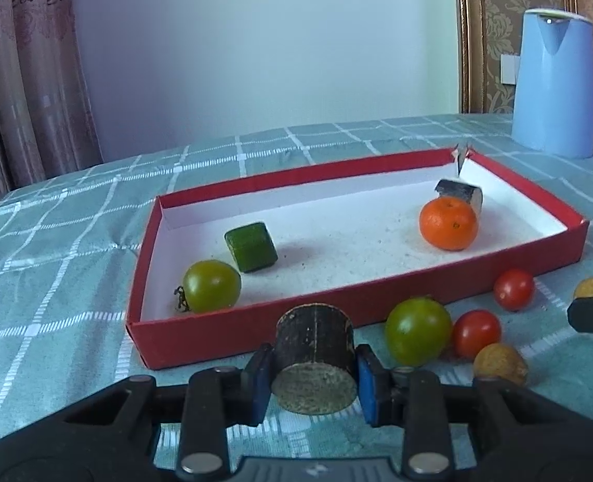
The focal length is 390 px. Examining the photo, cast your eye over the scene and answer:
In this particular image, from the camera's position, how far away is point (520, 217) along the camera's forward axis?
1.010 feet

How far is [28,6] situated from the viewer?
2.668 feet

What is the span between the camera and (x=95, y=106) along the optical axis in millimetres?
1182

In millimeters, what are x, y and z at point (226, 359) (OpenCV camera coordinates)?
(-38, 64, 202)

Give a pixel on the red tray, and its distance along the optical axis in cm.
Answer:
(202, 339), 19.1 cm

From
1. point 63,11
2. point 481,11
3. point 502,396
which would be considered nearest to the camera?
point 502,396

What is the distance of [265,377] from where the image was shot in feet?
0.392

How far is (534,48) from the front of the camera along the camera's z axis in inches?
18.11

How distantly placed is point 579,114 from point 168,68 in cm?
113.4

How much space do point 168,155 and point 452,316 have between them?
547mm

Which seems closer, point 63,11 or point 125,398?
point 125,398

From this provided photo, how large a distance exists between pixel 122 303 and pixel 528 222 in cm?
33.7

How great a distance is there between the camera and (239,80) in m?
1.132

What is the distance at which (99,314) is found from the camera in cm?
24.4

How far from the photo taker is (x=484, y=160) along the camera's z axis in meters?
0.359

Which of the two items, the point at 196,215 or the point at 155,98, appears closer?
the point at 196,215

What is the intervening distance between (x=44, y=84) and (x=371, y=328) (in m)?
1.265

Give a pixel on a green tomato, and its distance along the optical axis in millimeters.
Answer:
(211, 285), 219 millimeters

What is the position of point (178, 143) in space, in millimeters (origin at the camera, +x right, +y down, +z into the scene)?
(-401, -329, 1240)
